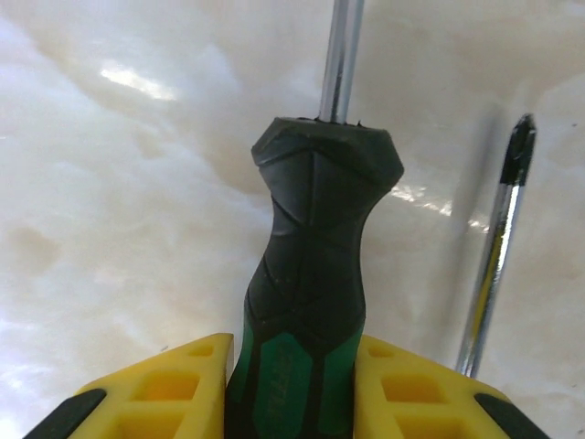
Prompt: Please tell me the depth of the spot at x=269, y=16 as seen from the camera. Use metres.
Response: Close to 0.073 m.

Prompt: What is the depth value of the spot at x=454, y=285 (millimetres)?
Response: Maybe 100 mm.

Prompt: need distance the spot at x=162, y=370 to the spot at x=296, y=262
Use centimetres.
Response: They're about 3.6 cm apart.

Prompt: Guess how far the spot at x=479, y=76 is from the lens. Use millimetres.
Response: It's 82 mm away.

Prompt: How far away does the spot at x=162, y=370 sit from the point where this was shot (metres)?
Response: Depth: 0.071 m.

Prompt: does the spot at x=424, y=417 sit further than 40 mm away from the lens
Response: yes

